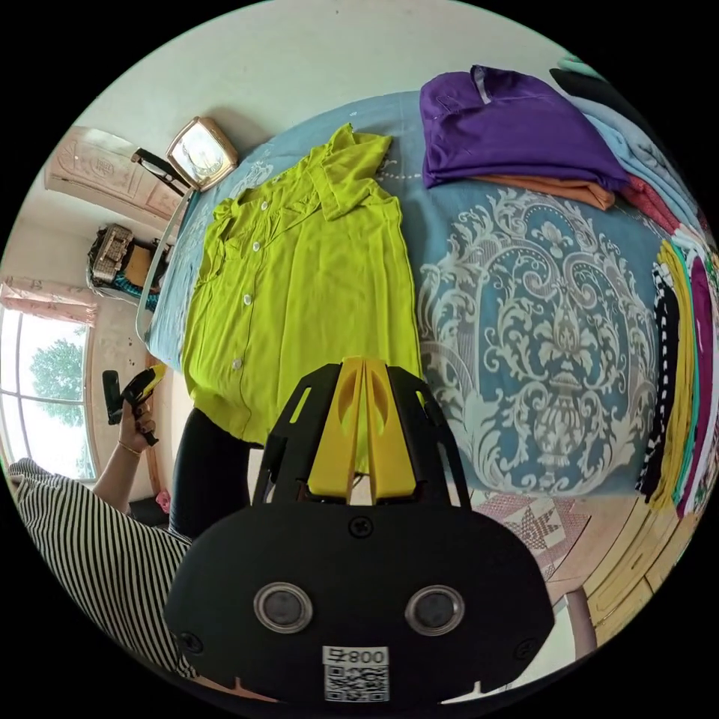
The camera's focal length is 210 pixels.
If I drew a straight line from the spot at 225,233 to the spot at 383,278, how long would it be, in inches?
24.2 in
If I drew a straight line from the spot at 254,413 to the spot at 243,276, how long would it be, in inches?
13.8 in
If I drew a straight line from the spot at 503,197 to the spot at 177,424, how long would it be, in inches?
120.6 in
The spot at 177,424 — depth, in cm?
183.5 cm
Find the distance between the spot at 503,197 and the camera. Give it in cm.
24.1 cm
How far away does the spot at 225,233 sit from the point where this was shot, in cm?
52.8 cm
